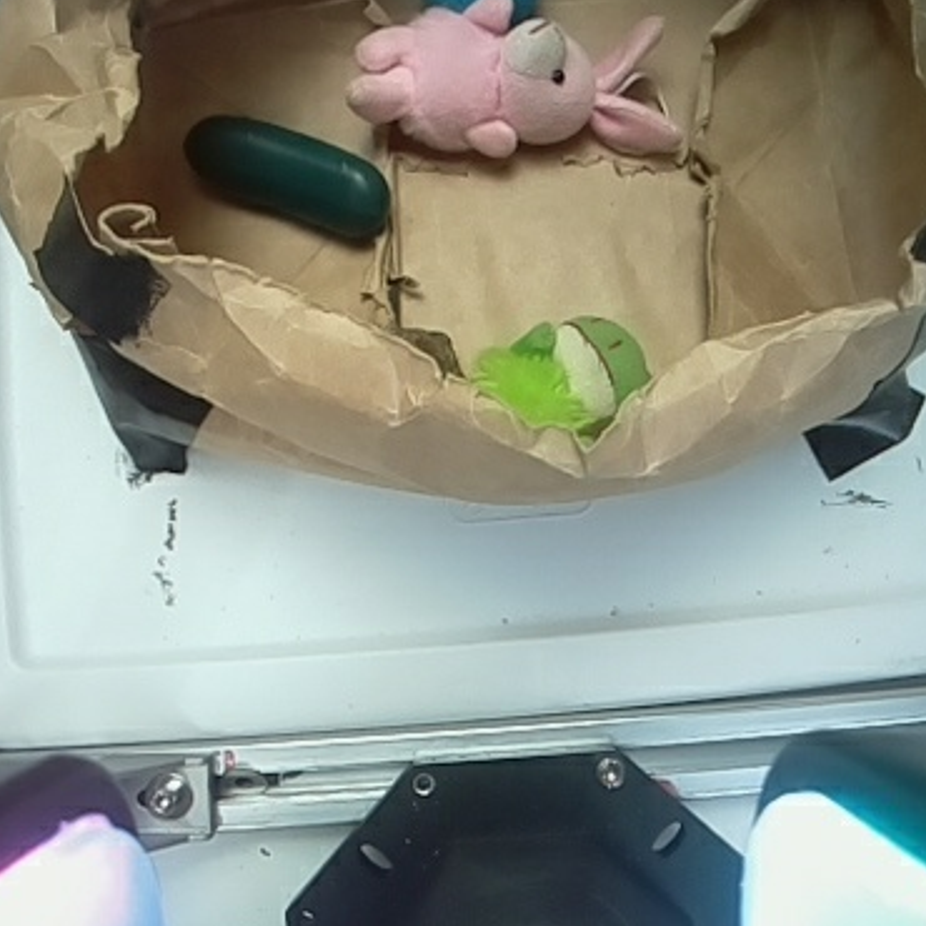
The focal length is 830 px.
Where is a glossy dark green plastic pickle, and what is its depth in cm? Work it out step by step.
Position in the image: (289, 178)
Edge pixels: (274, 216), (303, 133)
Size in pixels = sqrt((303 - 274)^2 + (216 - 133)^2) = 88 px
Actual size: about 2.8 cm
Depth = focal length * actual size / size in pixels = 830 * 2.8 / 88 = 26.4 cm
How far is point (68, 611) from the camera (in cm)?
28.4
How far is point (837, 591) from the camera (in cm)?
27.7
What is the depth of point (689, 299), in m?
0.279
